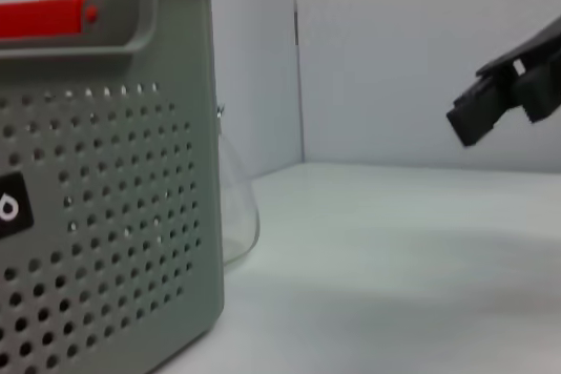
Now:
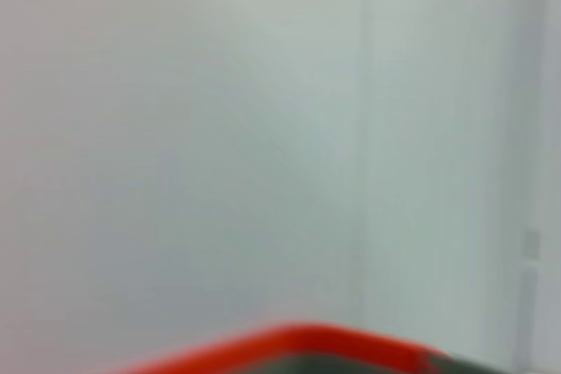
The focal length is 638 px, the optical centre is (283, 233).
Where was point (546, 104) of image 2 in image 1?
out of view
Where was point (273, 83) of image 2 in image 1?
out of view
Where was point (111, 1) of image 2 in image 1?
out of view
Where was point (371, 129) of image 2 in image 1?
out of view
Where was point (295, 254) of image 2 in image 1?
out of view
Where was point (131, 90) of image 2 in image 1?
out of view
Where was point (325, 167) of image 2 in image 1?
out of view
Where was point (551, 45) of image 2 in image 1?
out of view
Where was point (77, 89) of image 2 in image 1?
out of view
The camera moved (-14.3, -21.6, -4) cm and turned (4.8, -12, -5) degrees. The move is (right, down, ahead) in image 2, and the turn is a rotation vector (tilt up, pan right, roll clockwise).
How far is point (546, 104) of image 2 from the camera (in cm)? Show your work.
Match in image 1: out of view, so can't triangulate
Estimated depth ≈ 83.7 cm
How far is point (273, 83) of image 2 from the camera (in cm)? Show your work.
Match in image 1: out of view, so can't triangulate
Estimated depth ≈ 49.8 cm
